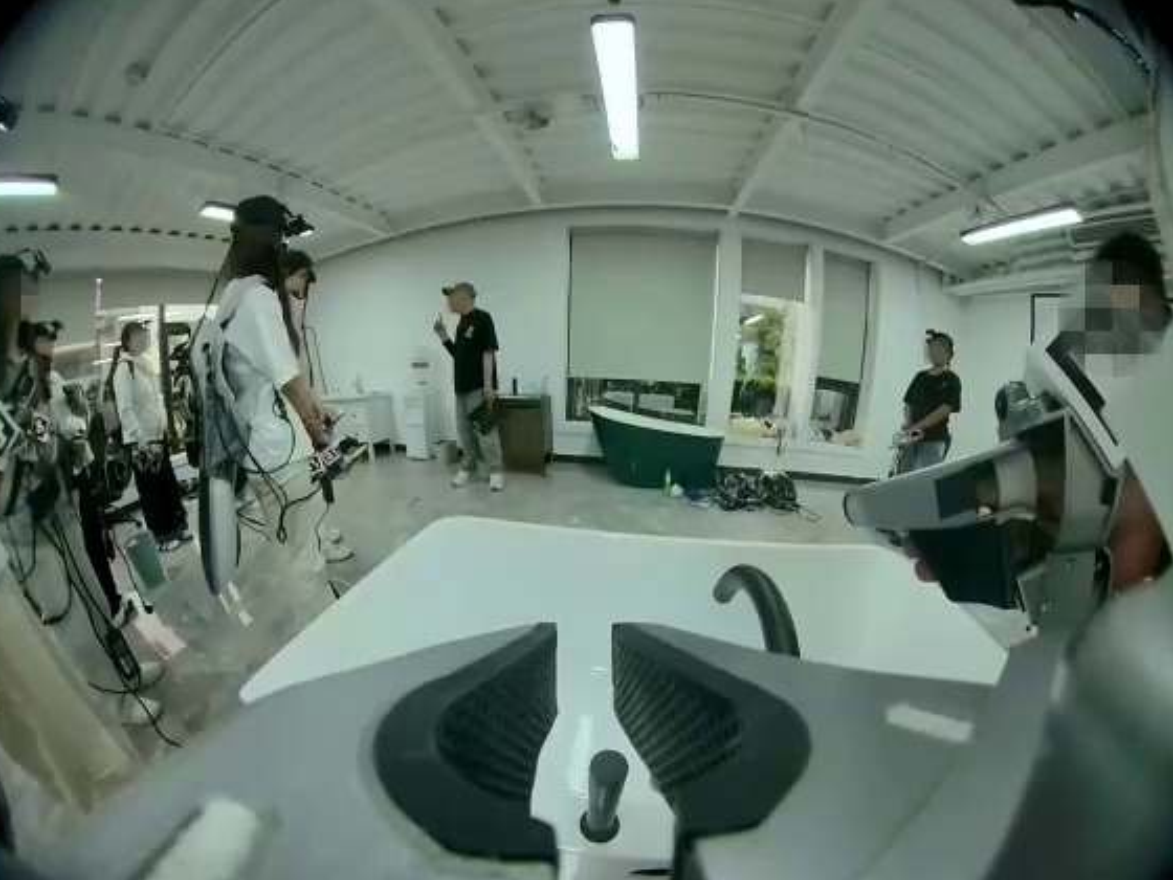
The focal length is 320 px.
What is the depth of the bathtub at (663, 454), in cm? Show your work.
Actual size ≈ 102.3 cm
Endpoints: (600, 442), (715, 465)
Size in pixels = √((715 - 600)² + (465 - 442)²) = 117 px
Depth = focal length × actual size / size in pixels = 320 × 102.3 / 117 = 279.8 cm
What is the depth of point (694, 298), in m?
2.888
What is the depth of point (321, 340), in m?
3.275
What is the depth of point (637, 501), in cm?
245.1
